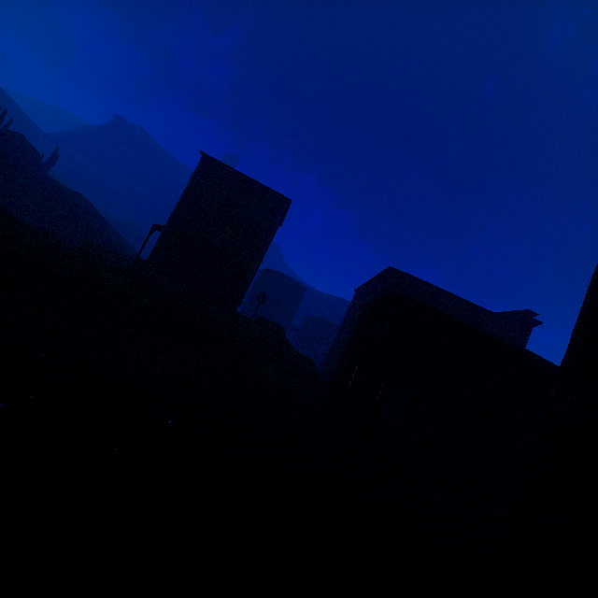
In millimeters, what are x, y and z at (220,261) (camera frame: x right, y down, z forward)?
(-6042, -2931, 23156)

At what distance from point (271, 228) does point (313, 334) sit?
34834 millimetres

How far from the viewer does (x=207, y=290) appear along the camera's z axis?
75.6 ft

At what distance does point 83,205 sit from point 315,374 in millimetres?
35129

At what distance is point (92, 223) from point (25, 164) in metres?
8.05

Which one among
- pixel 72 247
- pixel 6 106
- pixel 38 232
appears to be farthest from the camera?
pixel 6 106

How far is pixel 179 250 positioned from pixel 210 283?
11.9ft

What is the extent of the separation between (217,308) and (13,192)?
24140mm

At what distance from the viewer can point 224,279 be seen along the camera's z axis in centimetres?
2517

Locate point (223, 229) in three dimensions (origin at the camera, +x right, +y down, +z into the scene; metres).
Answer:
(-6.36, -5.89, 25.28)

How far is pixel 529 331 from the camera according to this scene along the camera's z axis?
2345cm

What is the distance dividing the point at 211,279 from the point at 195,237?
3721 millimetres

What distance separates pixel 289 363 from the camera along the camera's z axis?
23.0 m

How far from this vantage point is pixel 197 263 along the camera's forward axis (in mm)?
24859

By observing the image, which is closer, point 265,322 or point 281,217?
point 265,322

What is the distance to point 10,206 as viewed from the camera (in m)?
26.8

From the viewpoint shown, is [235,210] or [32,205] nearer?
[235,210]

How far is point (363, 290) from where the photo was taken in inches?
1273

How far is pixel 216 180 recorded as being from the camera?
2530cm

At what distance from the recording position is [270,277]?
53375mm

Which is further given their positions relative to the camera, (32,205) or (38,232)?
(32,205)

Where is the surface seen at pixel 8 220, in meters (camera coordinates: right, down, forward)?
(-16.93, -4.55, 17.45)

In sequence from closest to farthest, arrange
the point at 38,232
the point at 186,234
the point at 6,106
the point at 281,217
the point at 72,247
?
the point at 38,232 → the point at 72,247 → the point at 186,234 → the point at 281,217 → the point at 6,106
